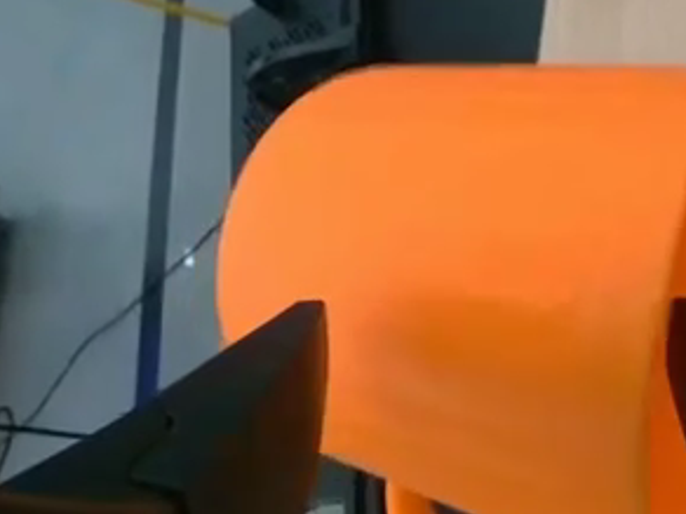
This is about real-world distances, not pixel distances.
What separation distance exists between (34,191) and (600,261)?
7.787 ft

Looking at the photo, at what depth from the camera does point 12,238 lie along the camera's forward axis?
2282 mm

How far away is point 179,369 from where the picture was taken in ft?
5.691

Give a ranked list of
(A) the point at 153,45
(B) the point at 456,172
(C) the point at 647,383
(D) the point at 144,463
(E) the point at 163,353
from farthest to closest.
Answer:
(A) the point at 153,45, (E) the point at 163,353, (B) the point at 456,172, (C) the point at 647,383, (D) the point at 144,463

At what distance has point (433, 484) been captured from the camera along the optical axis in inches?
5.06

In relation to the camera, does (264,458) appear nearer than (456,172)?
Yes

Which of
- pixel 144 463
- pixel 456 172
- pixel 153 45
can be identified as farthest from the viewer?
pixel 153 45

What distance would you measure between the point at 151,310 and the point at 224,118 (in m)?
0.487

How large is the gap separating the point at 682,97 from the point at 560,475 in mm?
60

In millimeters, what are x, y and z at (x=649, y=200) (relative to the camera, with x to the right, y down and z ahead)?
(43, -8, 102)

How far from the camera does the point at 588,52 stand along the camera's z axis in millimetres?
199

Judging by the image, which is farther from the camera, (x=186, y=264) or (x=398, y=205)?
(x=186, y=264)

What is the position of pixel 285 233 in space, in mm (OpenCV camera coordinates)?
(-10, -4, 136)

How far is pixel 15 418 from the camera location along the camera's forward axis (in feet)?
6.662

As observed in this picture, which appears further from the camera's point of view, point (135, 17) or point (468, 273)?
point (135, 17)

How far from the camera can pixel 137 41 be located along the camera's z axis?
7.240ft

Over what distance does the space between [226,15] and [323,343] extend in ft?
6.683

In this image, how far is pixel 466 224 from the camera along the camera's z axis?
0.383 ft

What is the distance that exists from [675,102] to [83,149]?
7.354 ft

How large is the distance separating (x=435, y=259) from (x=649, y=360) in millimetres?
36

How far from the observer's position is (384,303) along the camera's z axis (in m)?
0.123

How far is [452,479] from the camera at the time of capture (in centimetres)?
12.4

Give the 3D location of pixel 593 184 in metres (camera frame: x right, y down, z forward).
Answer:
(0.037, -0.011, 0.108)
